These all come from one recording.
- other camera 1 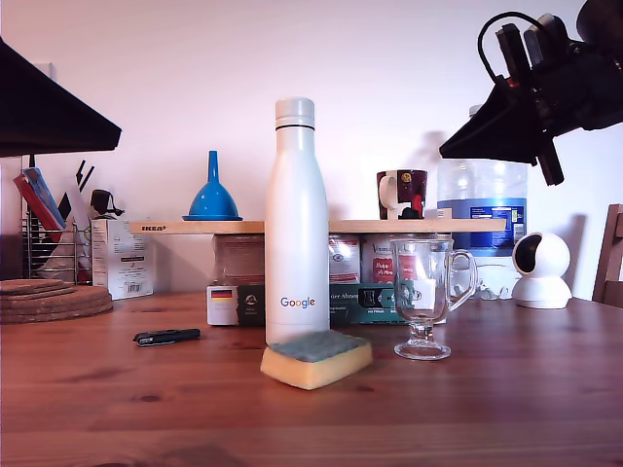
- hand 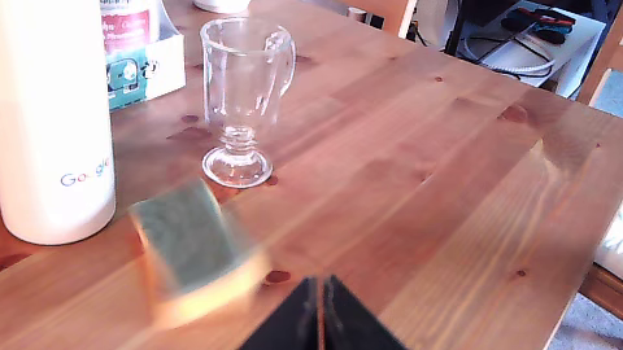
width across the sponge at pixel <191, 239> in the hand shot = 7.3 cm.
